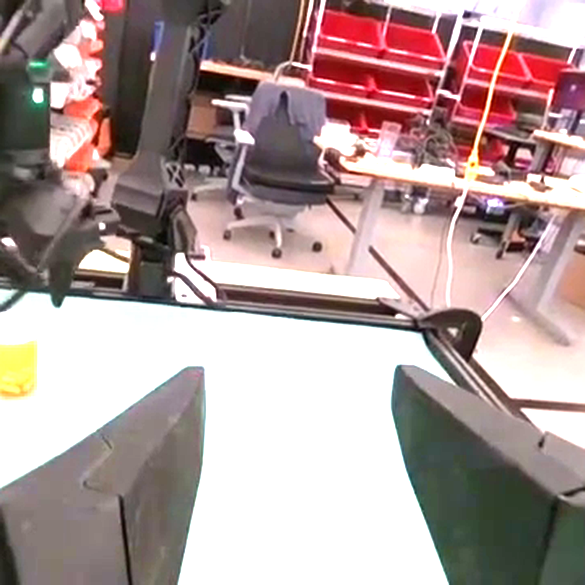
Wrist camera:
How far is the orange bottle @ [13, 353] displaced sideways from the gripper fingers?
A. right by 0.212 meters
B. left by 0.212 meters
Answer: B
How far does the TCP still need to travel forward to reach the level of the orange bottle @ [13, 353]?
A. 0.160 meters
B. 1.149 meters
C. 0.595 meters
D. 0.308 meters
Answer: D
